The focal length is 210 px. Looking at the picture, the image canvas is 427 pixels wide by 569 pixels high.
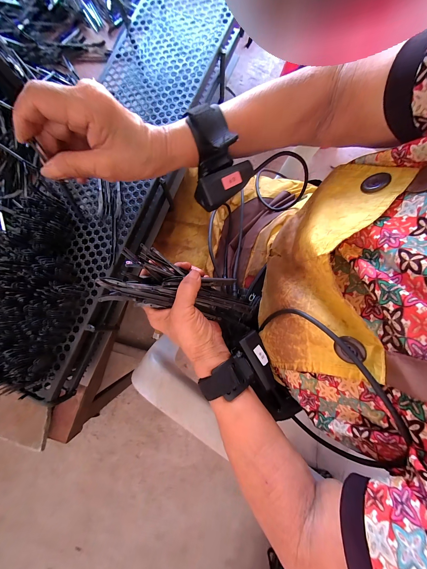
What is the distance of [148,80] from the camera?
0.967 feet

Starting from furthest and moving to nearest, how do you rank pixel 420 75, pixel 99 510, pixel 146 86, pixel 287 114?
pixel 99 510, pixel 146 86, pixel 287 114, pixel 420 75

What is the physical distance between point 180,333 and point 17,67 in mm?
544

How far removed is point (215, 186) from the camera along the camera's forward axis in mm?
223

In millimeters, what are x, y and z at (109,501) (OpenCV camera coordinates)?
(-366, 764, 743)

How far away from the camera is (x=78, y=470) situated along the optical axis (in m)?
0.78

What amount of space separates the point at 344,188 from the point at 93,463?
1107 millimetres

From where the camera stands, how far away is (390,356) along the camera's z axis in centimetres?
15.3

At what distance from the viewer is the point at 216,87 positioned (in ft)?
1.10

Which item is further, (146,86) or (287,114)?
(146,86)

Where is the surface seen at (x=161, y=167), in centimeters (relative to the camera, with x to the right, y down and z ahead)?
(-5.0, -11.1, 20.1)

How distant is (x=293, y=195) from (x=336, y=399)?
317mm

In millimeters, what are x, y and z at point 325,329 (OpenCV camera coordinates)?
(99, 40, 187)

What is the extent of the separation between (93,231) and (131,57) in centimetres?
25.8

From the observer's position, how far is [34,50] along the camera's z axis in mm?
416

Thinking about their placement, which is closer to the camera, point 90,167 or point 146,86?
point 90,167

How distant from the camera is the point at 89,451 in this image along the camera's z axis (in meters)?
0.79

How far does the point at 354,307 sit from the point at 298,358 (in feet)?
0.24

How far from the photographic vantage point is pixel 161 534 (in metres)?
0.74

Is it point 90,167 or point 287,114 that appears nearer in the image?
point 90,167

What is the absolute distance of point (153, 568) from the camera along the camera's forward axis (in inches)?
27.97

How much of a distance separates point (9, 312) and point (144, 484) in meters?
0.87

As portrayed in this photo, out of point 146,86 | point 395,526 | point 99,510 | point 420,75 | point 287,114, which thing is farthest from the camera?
point 99,510
